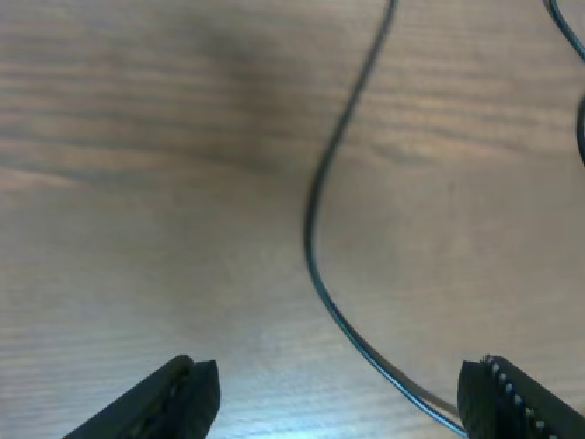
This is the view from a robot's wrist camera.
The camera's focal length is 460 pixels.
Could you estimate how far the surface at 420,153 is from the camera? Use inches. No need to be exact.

About 11 in.

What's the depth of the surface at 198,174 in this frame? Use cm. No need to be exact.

Its depth is about 26 cm.

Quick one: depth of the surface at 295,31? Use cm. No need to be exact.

The depth is 29 cm.

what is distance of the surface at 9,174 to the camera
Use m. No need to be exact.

Its depth is about 0.25 m.

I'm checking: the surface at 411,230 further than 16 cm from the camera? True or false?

true

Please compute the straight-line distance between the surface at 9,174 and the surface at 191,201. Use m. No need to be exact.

Best guess: 0.09 m.

